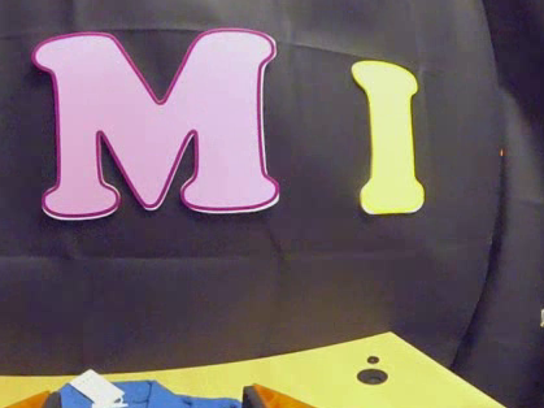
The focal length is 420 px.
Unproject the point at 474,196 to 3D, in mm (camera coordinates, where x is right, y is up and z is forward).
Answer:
(457, 21, 845)

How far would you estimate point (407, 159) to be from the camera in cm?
75.7

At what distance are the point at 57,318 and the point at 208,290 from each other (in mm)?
263

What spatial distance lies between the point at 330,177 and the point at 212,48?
0.305m

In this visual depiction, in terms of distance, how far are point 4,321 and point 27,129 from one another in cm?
37.3

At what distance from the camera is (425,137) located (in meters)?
0.762

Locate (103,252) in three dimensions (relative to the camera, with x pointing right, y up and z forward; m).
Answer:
(-0.260, -0.087, 0.601)

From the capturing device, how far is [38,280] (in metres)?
0.571

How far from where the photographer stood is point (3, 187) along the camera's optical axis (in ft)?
1.705

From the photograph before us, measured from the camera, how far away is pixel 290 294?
29.01 inches

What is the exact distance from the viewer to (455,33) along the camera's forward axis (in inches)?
28.89

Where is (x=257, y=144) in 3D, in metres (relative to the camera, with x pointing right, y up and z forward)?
(-0.020, 0.104, 0.645)

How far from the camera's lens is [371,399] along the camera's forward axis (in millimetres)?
609

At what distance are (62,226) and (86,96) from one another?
0.228 m

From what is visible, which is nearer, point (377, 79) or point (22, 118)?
point (22, 118)

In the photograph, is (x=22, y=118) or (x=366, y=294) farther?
(x=366, y=294)

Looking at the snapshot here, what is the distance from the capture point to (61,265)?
580 millimetres

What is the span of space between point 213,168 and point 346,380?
0.474 metres

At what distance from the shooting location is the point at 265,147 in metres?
0.654

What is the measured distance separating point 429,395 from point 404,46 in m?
0.687
